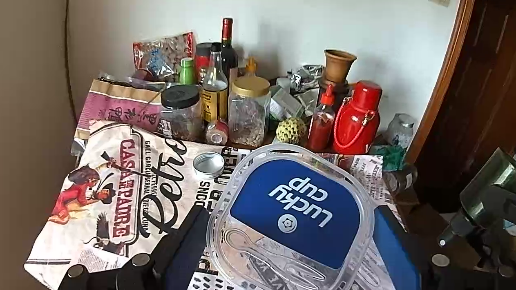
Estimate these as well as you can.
2 inches of clearance, enough for the round silver tin lid @ x=208, y=163? Yes or no?
=> No
Given the round silver tin lid @ x=208, y=163 and the table @ x=99, y=248, return the one closer to the camera. Tell me briefly.
=> Closer: the table
